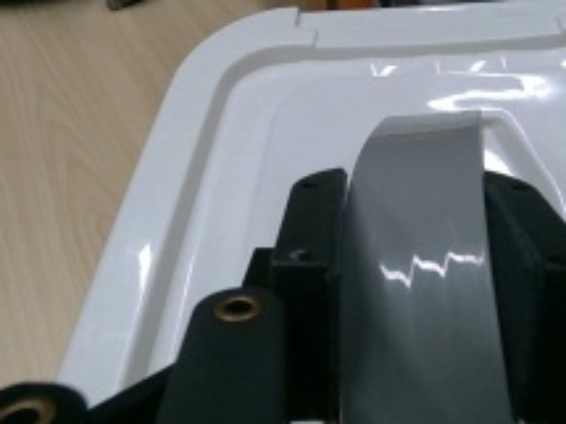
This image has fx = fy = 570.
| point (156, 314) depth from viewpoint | 11.8cm |
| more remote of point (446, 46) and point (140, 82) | Point (140, 82) |
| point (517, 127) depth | 14.9cm |
